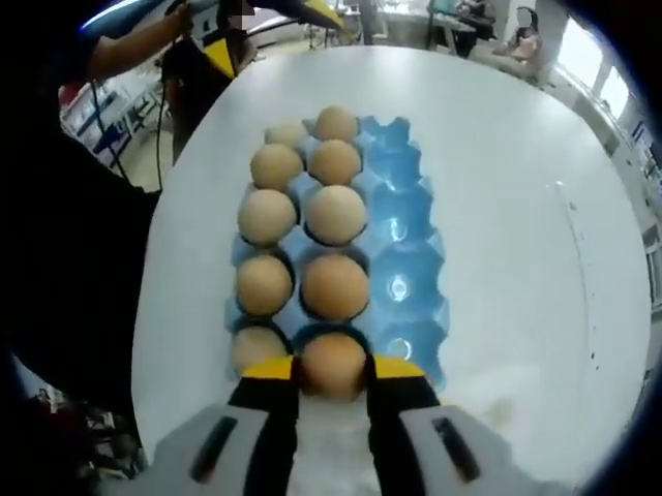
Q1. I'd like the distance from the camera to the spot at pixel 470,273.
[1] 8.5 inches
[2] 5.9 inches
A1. [2] 5.9 inches

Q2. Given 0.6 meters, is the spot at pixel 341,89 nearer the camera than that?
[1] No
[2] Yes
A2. [2] Yes

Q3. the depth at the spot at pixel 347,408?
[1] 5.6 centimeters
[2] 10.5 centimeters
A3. [2] 10.5 centimeters

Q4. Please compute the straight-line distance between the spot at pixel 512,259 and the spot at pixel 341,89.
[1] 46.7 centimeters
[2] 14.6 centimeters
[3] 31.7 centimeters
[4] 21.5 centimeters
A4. [3] 31.7 centimeters

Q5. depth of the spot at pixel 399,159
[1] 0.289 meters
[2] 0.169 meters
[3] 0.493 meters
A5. [2] 0.169 meters

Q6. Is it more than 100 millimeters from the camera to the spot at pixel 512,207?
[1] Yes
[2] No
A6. [1] Yes

